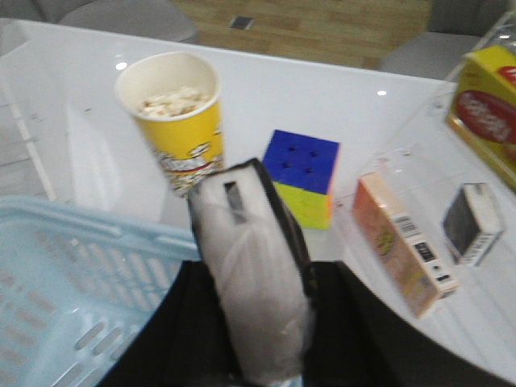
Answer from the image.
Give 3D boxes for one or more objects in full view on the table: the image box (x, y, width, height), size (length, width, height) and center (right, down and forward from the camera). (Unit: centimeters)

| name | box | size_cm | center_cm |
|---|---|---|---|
| yellow red box | [352, 173, 106, 145] | [15.1, 2.8, 8.9] | [15.6, 6.2, 46.3] |

